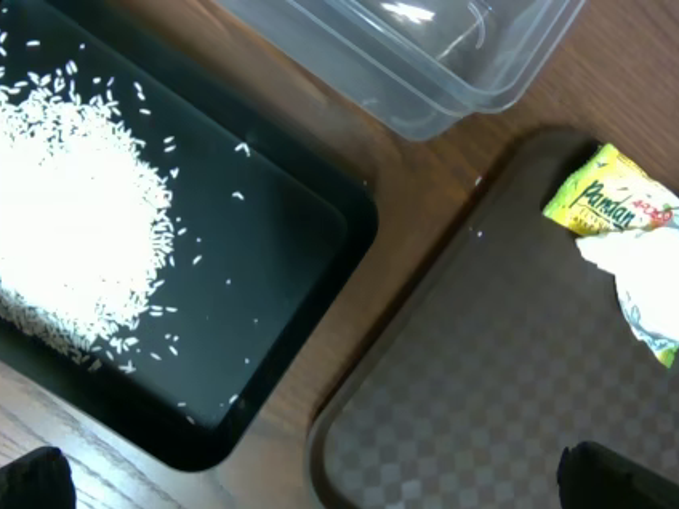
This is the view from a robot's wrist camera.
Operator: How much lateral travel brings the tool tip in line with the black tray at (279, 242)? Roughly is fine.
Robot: 2 cm to the left
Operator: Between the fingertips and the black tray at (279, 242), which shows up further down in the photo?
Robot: the fingertips
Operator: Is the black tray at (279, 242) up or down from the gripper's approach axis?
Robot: down
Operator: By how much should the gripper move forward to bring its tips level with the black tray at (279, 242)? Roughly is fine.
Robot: approximately 23 cm
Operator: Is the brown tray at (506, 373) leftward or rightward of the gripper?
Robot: right
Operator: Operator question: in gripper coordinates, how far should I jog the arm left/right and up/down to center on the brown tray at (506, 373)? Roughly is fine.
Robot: 13 cm to the right and 13 cm down
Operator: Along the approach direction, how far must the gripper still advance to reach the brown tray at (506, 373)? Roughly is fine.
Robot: approximately 21 cm
